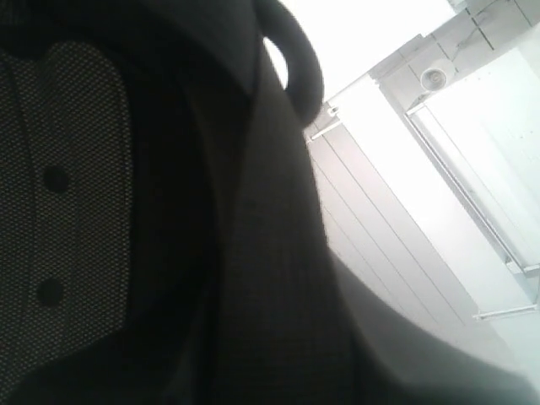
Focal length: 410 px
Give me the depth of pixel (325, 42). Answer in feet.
~7.2 ft
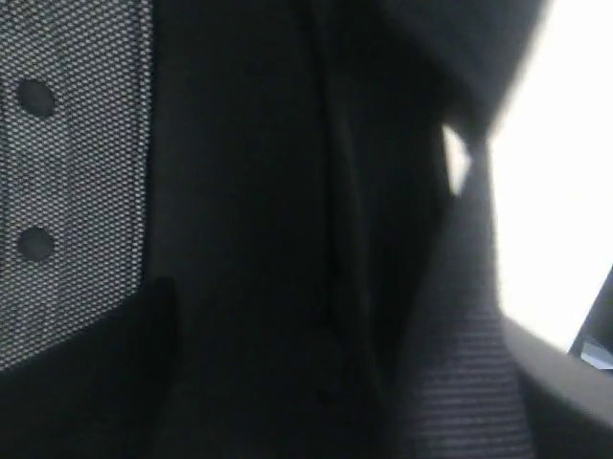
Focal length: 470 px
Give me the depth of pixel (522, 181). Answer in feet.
~0.7 ft
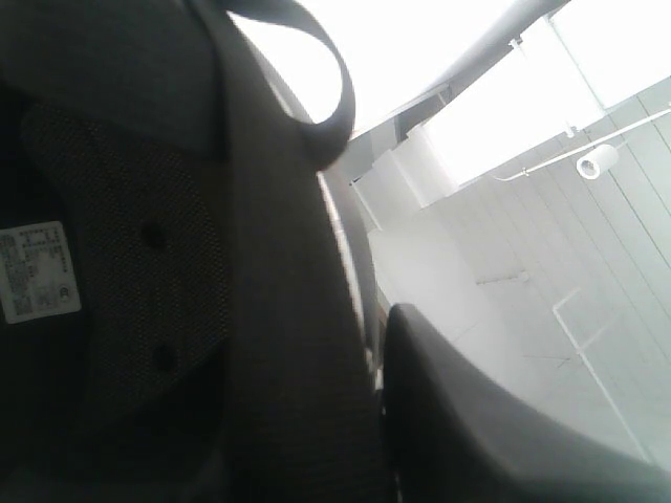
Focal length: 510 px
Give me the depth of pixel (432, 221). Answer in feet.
~18.2 ft
